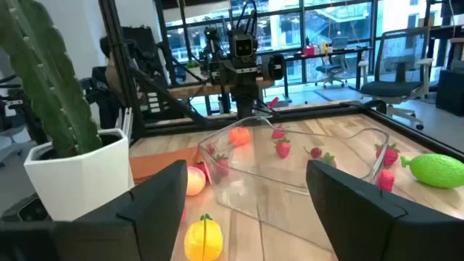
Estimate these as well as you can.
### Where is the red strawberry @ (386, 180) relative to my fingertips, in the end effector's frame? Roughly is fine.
235 mm right, 150 mm down, 226 mm forward

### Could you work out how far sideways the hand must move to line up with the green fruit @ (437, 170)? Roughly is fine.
304 mm right

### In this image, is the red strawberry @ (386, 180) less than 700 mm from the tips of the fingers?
yes

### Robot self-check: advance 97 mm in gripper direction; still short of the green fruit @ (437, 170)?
yes

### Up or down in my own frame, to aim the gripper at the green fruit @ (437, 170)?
down

